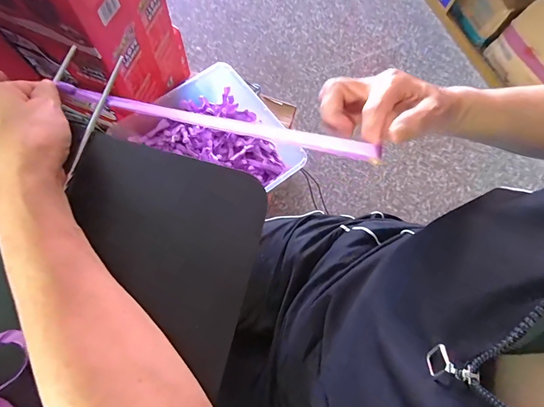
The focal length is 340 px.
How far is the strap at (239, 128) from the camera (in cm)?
28.6
